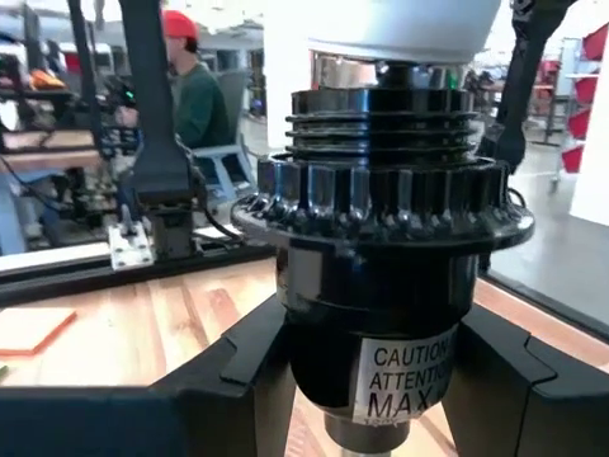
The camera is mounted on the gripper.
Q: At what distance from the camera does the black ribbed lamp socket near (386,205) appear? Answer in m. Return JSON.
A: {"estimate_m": 0.064}
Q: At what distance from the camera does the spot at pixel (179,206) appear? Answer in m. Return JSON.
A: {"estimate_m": 0.555}
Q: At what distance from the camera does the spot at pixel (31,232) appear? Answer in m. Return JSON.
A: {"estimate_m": 2.001}
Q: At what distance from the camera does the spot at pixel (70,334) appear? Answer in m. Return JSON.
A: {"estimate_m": 0.450}
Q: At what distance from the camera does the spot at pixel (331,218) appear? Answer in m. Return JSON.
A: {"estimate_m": 0.066}
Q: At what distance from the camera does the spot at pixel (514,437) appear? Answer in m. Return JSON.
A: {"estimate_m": 0.060}
